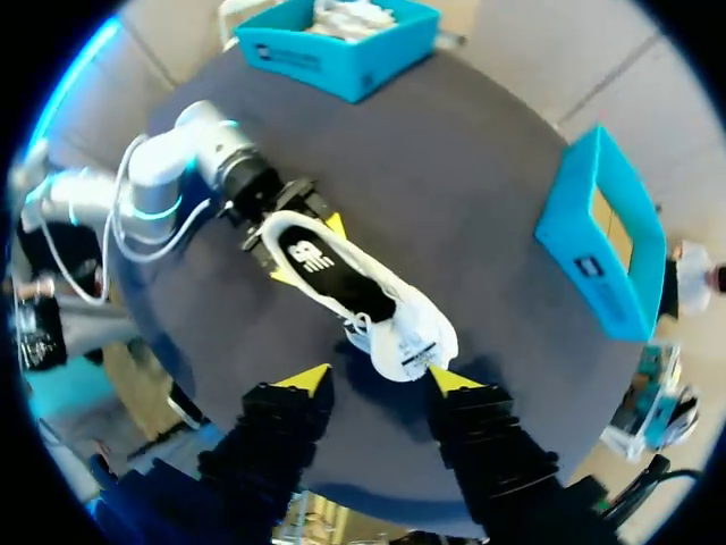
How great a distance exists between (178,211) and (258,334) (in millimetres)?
258

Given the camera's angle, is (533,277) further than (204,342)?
Yes

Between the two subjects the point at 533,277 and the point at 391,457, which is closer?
the point at 391,457

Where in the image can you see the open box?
[600, 234]

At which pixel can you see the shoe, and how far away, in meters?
(340, 278), 0.302 meters

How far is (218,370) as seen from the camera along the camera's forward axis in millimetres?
320

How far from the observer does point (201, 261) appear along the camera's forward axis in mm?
329

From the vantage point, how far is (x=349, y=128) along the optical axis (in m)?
0.357

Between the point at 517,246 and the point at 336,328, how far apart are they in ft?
1.082

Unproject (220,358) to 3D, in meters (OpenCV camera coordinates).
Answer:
(-0.267, 0.133, 0.322)

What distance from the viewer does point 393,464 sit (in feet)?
1.079

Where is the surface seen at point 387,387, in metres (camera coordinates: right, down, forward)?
(0.012, 0.165, 0.338)

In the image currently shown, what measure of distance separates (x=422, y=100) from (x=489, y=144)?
0.158 metres

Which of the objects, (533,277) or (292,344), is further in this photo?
(533,277)

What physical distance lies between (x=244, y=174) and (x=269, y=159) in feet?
0.535

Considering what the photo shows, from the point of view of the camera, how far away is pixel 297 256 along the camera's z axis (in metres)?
0.302

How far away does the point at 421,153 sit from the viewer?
362 mm

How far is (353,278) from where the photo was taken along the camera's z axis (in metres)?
0.300

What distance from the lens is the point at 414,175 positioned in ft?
1.177
